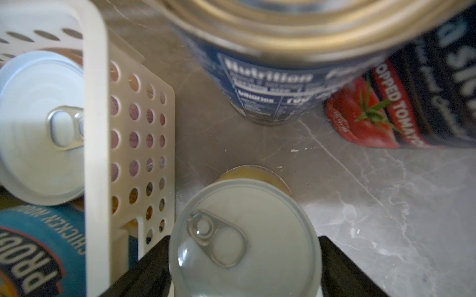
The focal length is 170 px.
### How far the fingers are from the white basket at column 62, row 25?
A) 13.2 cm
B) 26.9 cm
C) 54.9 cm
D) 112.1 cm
A

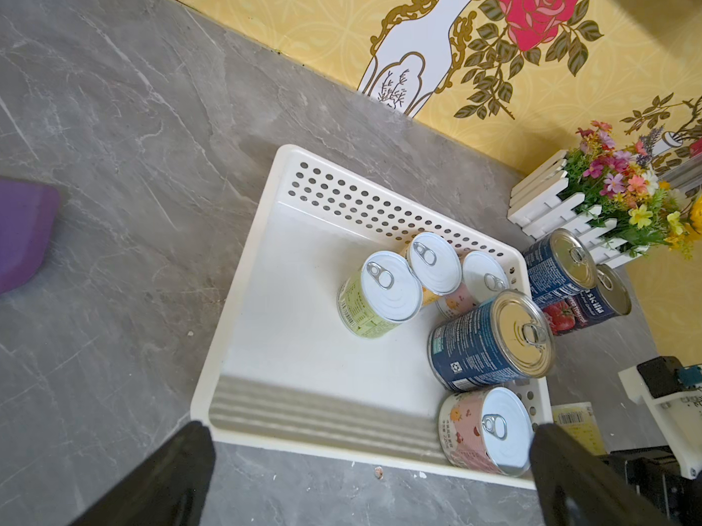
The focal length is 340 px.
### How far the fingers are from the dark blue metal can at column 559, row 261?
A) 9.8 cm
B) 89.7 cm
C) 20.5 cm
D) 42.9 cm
D

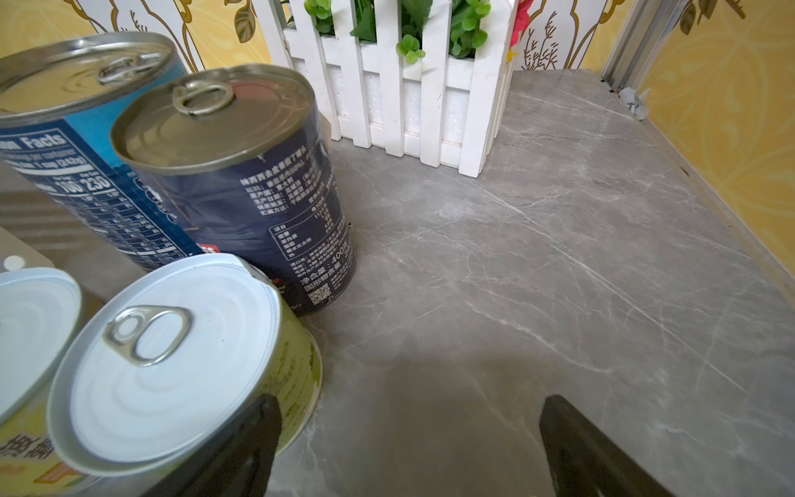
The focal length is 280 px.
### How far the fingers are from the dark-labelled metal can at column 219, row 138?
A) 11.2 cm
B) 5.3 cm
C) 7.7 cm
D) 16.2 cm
A

